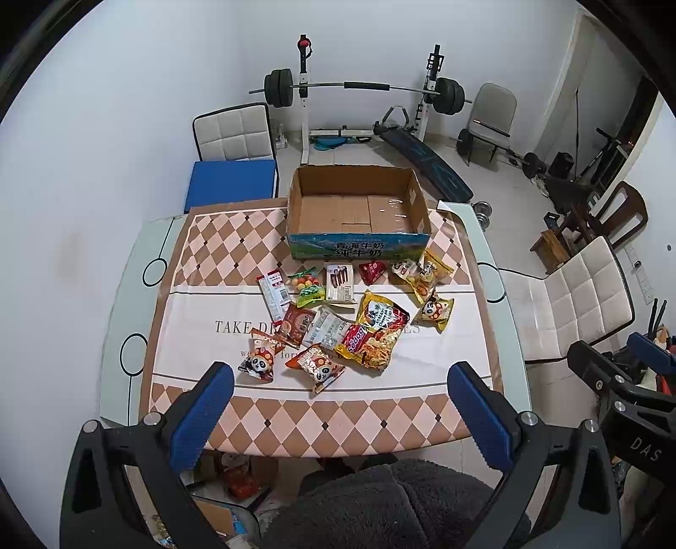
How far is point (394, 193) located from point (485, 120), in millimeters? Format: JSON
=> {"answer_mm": 1925}
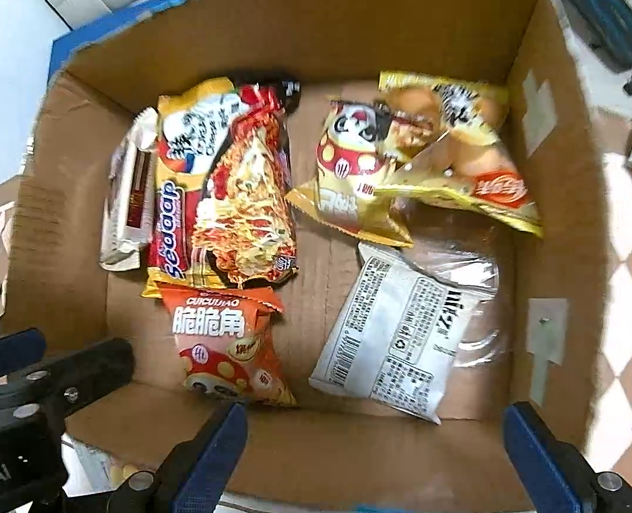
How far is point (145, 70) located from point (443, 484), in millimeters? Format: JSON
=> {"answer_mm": 310}
